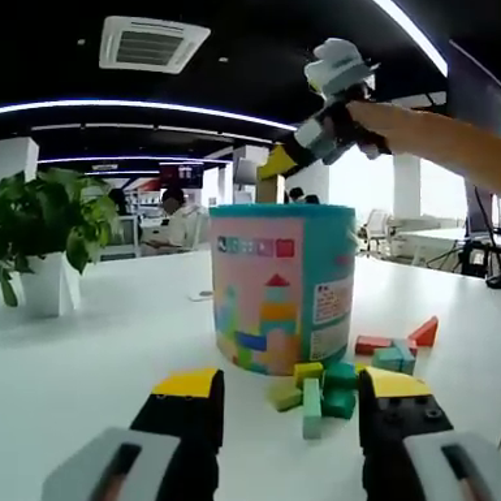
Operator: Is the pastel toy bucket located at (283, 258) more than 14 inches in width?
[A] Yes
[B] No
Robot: B
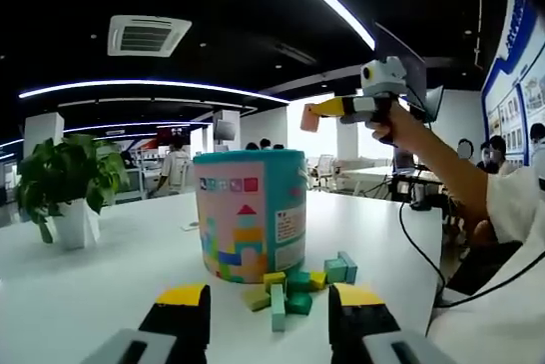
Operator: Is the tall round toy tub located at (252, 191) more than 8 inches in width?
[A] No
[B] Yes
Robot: A
